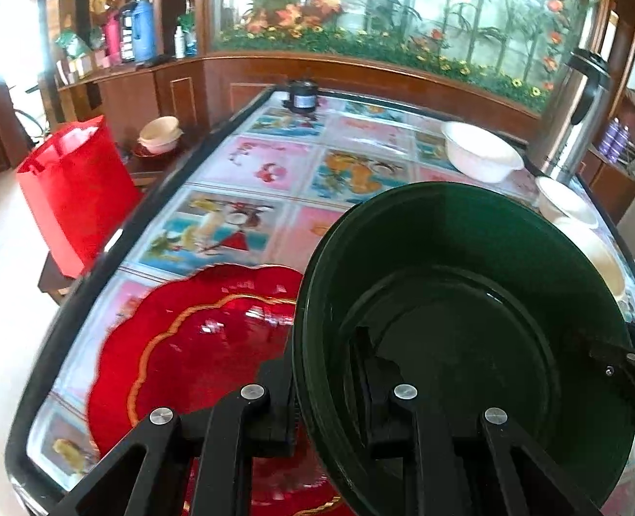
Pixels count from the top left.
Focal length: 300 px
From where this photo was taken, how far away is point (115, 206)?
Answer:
548 mm
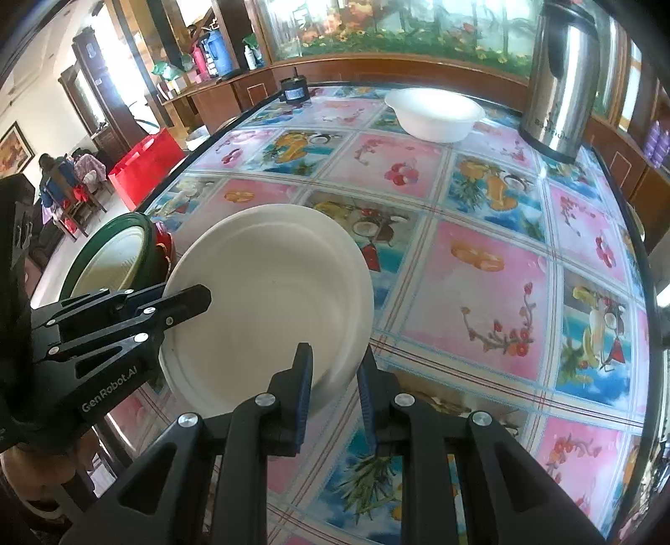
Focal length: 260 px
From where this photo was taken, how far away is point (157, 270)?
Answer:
191 mm
